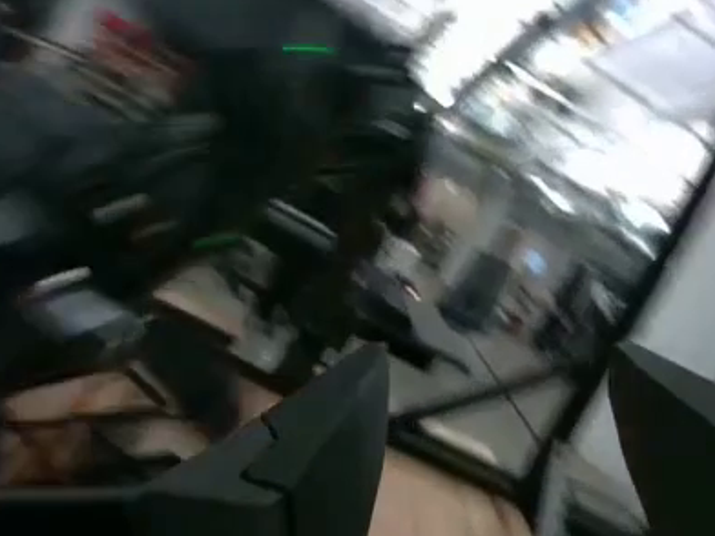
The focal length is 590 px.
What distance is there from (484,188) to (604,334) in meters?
3.497

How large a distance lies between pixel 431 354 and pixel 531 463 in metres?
0.504

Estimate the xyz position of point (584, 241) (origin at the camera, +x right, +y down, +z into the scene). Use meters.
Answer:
(1.592, -0.185, 3.958)

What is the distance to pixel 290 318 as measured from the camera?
81.6 cm

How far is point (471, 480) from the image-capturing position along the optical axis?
78.3 centimetres

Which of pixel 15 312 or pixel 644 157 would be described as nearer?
pixel 15 312

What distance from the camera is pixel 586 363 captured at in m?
0.767

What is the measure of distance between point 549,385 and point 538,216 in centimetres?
342.3

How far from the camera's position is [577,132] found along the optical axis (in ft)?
12.955

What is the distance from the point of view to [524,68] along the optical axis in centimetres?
400.9

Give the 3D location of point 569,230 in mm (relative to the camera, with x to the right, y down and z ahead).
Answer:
(1497, -263, 3991)

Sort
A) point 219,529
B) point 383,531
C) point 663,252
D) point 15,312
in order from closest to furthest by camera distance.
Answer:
point 219,529, point 15,312, point 383,531, point 663,252

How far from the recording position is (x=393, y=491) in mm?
661

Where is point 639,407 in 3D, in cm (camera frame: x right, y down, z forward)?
(4.4, 2.2, 8.6)

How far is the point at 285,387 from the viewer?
0.785m

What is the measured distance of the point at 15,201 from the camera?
0.825 ft

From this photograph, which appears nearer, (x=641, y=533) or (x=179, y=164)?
(x=179, y=164)

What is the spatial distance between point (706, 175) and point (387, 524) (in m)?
0.580

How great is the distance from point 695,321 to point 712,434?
3968 millimetres

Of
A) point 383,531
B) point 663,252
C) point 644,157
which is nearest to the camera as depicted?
point 383,531

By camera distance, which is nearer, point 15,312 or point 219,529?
point 219,529

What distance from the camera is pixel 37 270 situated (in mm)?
250
